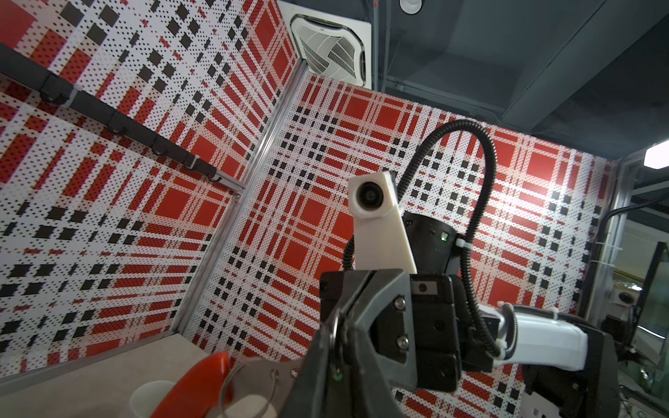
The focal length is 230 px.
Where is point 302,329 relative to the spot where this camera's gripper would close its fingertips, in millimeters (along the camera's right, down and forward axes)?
(-109, 292, 610)

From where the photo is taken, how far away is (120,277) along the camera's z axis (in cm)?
54.9

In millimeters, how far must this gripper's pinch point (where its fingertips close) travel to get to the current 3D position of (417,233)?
178

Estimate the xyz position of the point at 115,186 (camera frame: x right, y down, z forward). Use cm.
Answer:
(-44.8, -3.8, 46.8)

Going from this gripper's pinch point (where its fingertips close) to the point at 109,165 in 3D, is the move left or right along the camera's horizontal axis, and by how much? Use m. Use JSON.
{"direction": "left", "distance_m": 0.435}

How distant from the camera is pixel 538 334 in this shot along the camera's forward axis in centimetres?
29.1

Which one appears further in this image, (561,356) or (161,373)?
(161,373)

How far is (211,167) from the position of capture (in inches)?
24.33

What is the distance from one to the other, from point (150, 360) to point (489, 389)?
0.844 meters

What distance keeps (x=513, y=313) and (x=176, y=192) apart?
714mm

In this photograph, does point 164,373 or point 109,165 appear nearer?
point 109,165

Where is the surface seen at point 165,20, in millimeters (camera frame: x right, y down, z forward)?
(-323, -322, 436)

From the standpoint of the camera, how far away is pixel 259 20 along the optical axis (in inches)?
24.95

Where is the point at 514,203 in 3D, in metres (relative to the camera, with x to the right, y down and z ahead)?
(0.506, -0.010, 0.684)

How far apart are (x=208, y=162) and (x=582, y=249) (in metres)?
1.041

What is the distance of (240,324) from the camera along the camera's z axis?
736mm

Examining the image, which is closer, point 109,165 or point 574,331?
point 574,331

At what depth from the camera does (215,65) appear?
0.560 m

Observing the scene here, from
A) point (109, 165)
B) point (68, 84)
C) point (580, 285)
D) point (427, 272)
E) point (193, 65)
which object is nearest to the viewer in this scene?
point (427, 272)

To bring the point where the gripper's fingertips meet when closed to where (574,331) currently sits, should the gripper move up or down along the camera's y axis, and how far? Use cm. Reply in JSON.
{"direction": "down", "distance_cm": 10.7}

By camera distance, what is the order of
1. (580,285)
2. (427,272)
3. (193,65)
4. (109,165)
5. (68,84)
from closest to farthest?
(427,272)
(68,84)
(109,165)
(193,65)
(580,285)

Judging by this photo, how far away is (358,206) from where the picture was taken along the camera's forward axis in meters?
0.187

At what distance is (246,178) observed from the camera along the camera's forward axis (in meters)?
0.803

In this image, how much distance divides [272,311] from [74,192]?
1.714 ft

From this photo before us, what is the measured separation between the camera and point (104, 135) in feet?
1.373

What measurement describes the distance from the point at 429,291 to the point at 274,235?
66.5 centimetres

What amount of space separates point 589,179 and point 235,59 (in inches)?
40.12
